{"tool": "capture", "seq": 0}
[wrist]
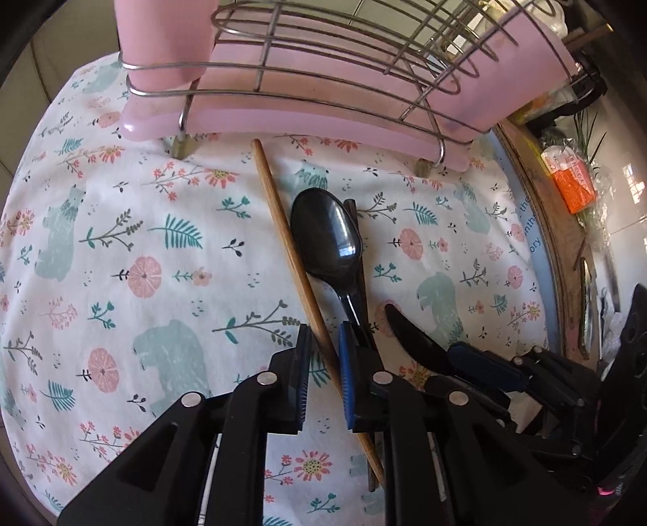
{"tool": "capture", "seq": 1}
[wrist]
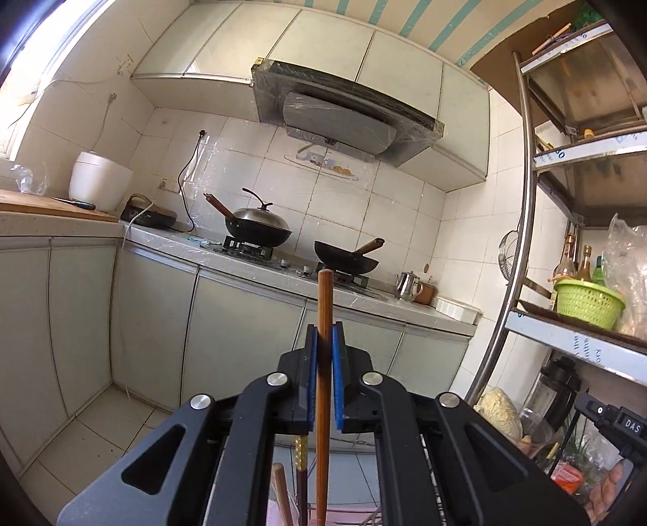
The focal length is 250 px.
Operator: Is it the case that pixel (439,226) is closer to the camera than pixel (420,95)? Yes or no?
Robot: No.
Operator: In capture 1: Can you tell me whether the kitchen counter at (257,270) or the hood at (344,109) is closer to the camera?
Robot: The kitchen counter.
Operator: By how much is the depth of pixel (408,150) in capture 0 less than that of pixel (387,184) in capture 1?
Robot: 1.273 m.
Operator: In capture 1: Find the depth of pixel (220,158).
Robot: Approx. 1.263 m.
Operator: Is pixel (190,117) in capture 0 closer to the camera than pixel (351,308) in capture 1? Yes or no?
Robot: Yes.
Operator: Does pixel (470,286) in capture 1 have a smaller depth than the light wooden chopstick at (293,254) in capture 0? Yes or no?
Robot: No.
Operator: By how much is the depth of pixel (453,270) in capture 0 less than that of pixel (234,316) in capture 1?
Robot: 0.636 m.
